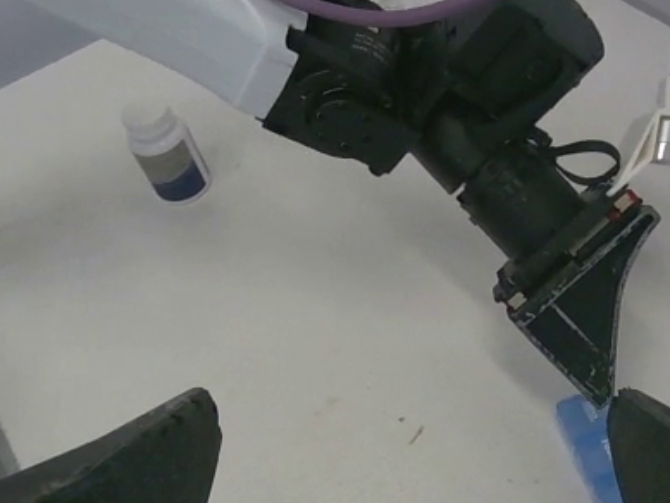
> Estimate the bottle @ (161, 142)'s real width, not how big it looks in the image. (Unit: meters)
roughly 0.048 meters
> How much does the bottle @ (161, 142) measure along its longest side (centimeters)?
roughly 9.0 centimeters
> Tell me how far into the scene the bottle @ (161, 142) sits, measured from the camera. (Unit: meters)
roughly 0.547 meters
